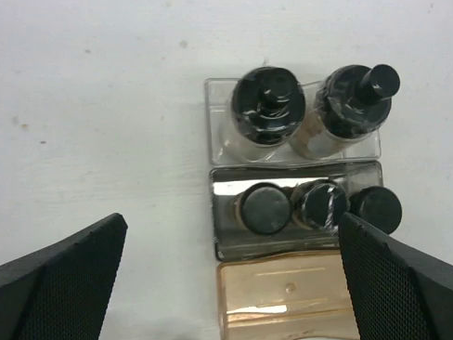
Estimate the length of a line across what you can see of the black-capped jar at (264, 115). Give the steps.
Actual size ≈ 5.4 cm
Edges: (231, 101), (296, 128)
Size in the image = √((296 - 231)² + (128 - 101)²) = 70 px
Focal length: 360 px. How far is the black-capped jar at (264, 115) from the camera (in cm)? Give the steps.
Depth = focal length × actual size / size in the image = 360 × 5.4 / 70 = 27.8 cm
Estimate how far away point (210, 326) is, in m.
0.362
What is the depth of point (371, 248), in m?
0.111
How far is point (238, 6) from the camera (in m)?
0.398
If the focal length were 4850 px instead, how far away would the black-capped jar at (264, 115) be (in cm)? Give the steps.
Depth = focal length × actual size / size in the image = 4850 × 5.4 / 70 = 374.1 cm
